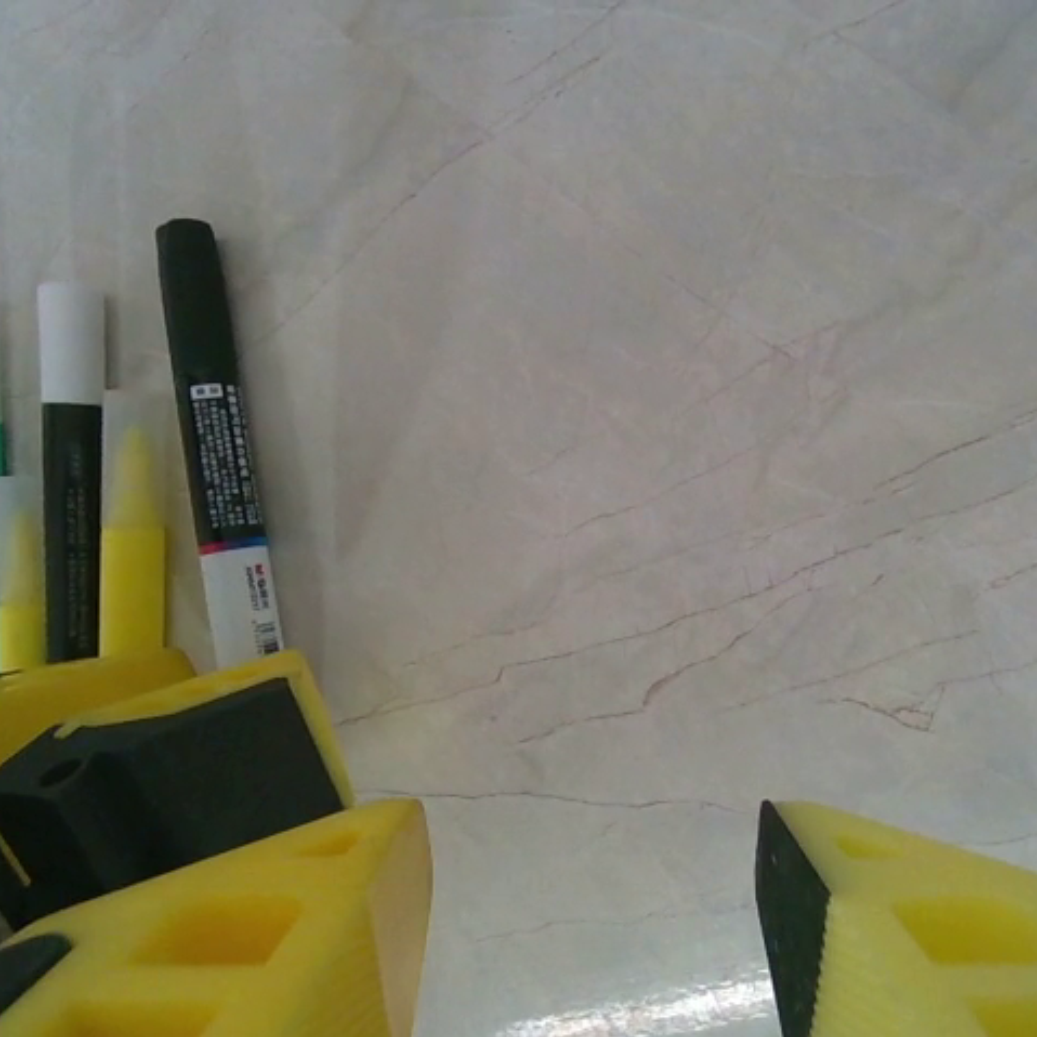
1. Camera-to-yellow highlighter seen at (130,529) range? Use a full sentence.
The yellow highlighter seen at (130,529) sits 22.0 centimetres from the camera.
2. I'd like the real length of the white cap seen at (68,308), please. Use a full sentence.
Taking its longest dimension, the white cap seen at (68,308) measures about 3.3 centimetres.
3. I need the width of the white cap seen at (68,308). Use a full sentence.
Side to side, the width of the white cap seen at (68,308) is about 1.5 centimetres.
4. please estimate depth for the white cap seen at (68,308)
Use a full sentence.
The white cap seen at (68,308) has a depth from the camera of 22.4 centimetres.
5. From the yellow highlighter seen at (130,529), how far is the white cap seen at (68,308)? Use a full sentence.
Measured in 3D, the distance from the yellow highlighter seen at (130,529) to the white cap seen at (68,308) is 6.2 centimetres.
